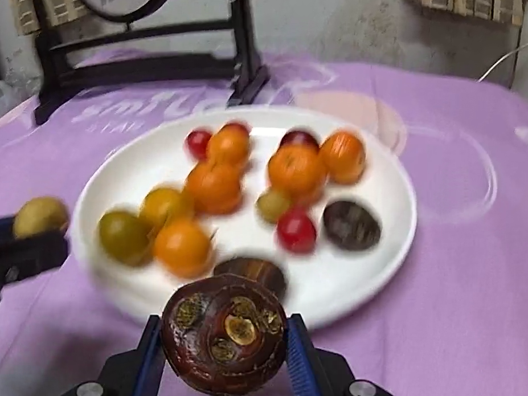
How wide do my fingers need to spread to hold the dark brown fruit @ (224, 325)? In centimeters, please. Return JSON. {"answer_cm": 3.9}
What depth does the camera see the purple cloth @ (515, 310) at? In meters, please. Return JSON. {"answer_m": 0.171}
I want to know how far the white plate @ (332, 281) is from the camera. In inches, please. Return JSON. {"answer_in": 8.5}
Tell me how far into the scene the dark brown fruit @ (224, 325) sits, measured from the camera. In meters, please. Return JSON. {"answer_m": 0.104}
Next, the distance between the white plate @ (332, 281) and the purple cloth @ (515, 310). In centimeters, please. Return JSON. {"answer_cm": 13.4}
